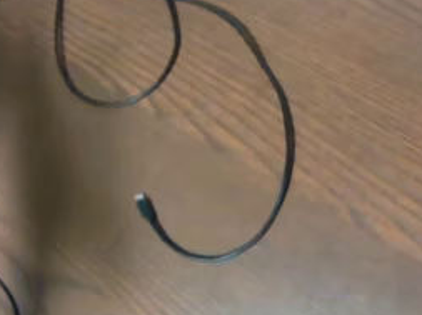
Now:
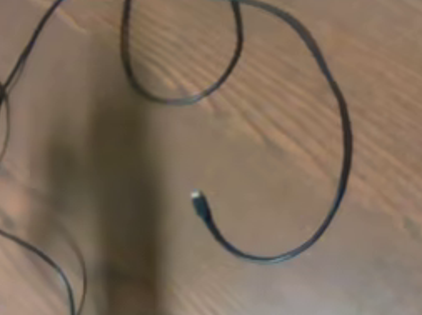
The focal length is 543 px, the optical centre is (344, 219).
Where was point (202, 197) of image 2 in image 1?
[147, 199]
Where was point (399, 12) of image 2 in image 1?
[335, 4]
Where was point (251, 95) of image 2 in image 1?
[191, 94]
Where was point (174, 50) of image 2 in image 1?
[111, 51]
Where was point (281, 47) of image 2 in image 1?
[219, 44]
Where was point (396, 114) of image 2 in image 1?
[336, 105]
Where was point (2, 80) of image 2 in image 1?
out of view
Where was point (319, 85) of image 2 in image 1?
[259, 81]
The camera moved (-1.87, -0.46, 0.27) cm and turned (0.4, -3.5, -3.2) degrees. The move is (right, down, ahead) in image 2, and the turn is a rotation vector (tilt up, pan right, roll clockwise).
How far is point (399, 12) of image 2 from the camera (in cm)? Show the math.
In image 1: (335, 4)
Lens distortion: small
Corrected for the turn = (335, 4) rotated by (-0.4, 3.5, 3.2) degrees = (380, 9)
Shift in x = 380 - 399 = -19 px
Pixels from centre = 380 - 344 = 36 px
Depth = (focal length * move right - pixels from centre * move ahead) / shift = (543 * (-1.87) - 36 * 0.27) / (-19) = (-1015.41 - 9.72) / (-19) = -1025.13 / (-19) = 54.0 cm
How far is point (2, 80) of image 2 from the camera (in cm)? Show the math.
In image 1: out of view, so can't triangulate
Depth: about 69.2 cm
